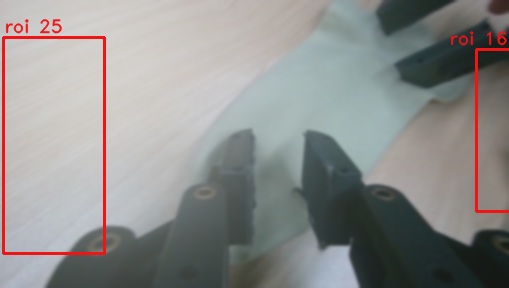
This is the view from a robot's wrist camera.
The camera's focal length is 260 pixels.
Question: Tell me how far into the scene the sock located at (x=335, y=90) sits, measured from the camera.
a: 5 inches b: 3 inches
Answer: a

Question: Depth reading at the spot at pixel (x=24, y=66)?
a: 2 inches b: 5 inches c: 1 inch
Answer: b

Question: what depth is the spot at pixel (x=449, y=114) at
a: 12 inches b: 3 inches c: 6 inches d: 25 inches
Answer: c

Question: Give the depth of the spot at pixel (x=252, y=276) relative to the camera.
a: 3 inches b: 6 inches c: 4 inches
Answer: c

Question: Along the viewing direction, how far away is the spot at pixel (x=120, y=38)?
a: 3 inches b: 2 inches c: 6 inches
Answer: c

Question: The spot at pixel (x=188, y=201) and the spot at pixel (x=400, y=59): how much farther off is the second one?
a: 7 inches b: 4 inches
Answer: b

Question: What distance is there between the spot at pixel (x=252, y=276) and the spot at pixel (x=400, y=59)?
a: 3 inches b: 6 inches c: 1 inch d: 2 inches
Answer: b

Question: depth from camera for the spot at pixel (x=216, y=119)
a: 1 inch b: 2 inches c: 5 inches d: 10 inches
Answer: c

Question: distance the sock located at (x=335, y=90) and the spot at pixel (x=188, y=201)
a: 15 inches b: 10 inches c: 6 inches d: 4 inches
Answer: d

